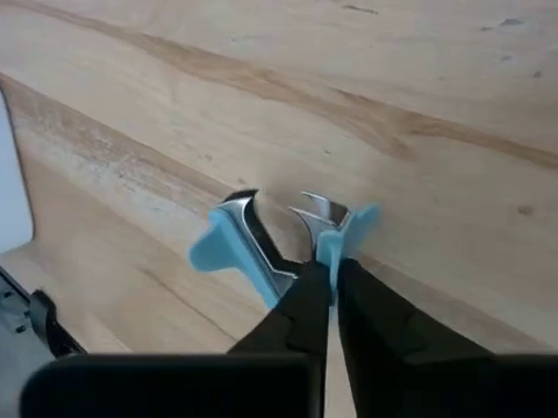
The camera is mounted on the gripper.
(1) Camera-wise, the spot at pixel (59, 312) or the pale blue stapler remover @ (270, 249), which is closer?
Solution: pale blue stapler remover @ (270, 249)
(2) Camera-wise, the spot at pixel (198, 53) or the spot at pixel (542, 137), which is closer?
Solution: spot at pixel (542, 137)
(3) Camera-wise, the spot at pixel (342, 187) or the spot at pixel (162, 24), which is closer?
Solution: spot at pixel (342, 187)
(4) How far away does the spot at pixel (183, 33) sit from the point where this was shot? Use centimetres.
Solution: 14.4
